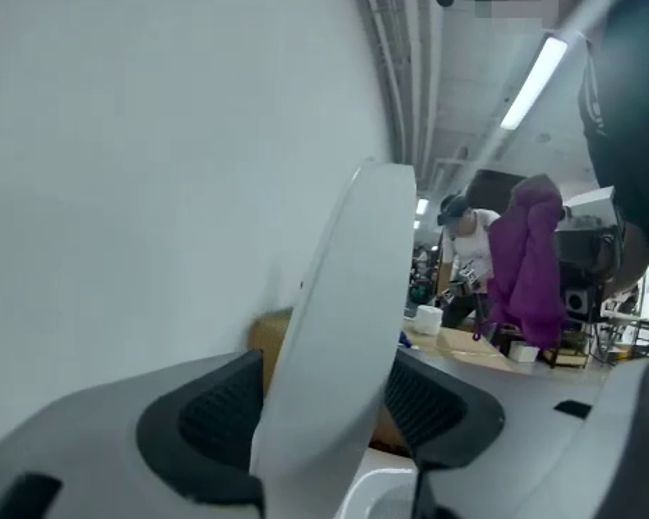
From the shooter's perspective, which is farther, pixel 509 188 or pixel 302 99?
pixel 509 188

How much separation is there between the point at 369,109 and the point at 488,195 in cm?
293.5

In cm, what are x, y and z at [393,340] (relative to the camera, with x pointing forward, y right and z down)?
(8.2, 2.8, 3.3)

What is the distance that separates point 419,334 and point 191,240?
2.636 feet

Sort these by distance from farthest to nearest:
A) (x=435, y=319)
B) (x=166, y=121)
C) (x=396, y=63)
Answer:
(x=396, y=63)
(x=435, y=319)
(x=166, y=121)

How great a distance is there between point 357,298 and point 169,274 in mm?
397

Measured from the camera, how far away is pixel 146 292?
0.30 metres

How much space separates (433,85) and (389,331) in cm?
222.6

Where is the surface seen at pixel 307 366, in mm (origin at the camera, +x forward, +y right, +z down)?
(81, -7, 44)

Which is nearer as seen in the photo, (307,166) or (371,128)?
(307,166)

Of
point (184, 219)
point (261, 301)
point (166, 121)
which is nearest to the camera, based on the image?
point (166, 121)

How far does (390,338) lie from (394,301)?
1.6 centimetres

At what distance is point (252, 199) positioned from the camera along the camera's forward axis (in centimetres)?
51.9

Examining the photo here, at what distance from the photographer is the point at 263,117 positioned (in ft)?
1.56

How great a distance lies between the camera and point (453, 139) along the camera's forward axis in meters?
2.30

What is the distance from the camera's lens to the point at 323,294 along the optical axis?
0.294 feet

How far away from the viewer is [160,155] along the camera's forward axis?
27.6 centimetres

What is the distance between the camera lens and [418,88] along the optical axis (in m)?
1.45

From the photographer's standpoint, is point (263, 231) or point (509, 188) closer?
point (263, 231)

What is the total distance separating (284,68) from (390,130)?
2.09 m

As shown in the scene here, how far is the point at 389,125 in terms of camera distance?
2042 mm

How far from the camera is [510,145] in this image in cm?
195.7

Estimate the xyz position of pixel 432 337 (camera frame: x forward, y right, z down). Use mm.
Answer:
(729, 410, 301)
